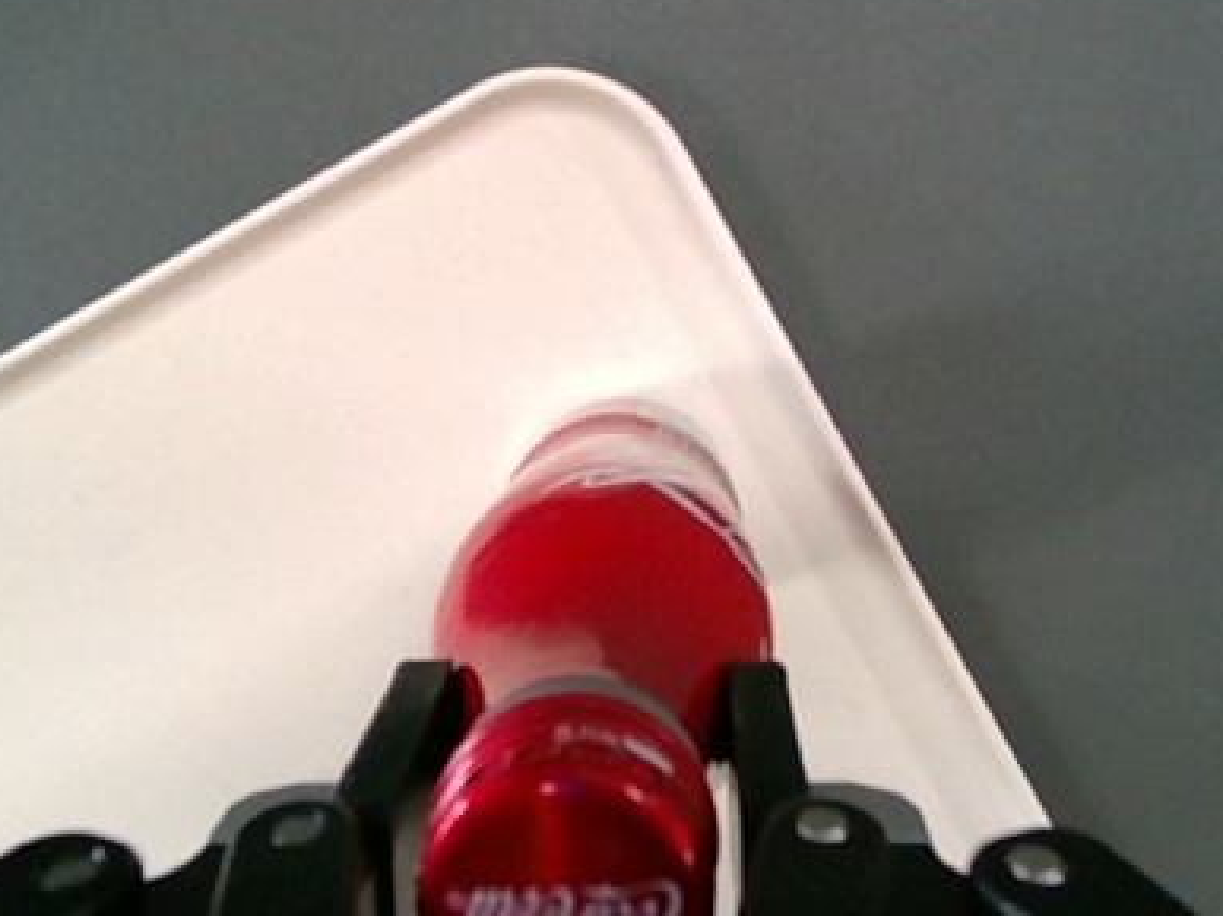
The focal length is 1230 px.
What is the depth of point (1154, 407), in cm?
28.7
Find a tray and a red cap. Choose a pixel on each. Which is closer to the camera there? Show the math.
Tray: at (112, 591), depth ≈ 29.6 cm
Red cap: at (568, 844), depth ≈ 10.6 cm
Depths: 10.6 < 29.6
Answer: red cap
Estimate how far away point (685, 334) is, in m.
0.288
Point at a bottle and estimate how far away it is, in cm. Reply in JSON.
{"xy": [606, 594], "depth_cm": 15.3}
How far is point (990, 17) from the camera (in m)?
0.282
